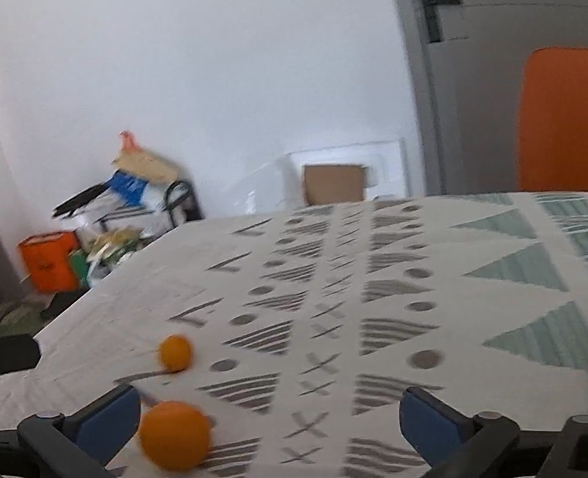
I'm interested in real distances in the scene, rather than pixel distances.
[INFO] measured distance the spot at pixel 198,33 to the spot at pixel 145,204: 0.76 meters
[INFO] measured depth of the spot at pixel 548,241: 0.33 meters
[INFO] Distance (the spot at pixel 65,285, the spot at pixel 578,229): 2.47 meters
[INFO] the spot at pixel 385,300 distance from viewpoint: 0.30 meters
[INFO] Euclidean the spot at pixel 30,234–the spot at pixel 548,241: 2.76 meters
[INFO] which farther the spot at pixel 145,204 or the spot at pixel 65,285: the spot at pixel 65,285
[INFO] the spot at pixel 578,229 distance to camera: 0.33 meters
